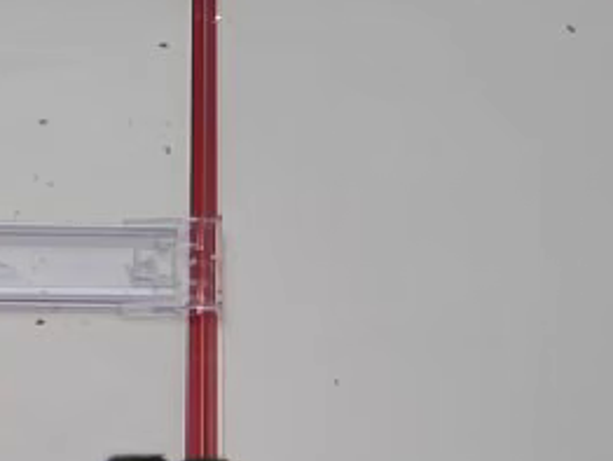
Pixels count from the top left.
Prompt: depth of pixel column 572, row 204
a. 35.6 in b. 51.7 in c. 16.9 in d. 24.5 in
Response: c.

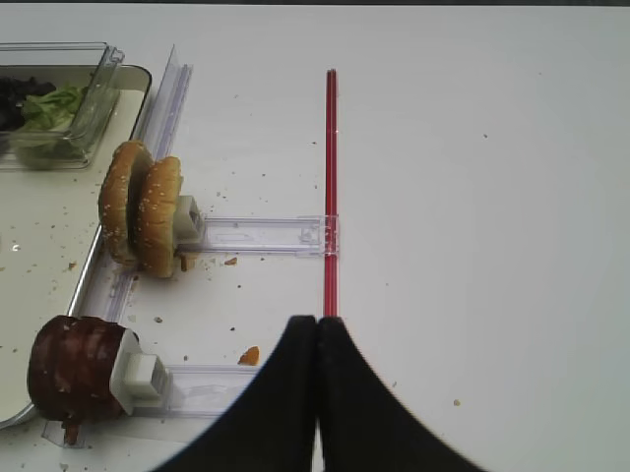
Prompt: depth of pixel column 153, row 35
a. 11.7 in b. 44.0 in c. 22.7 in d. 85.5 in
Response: c.

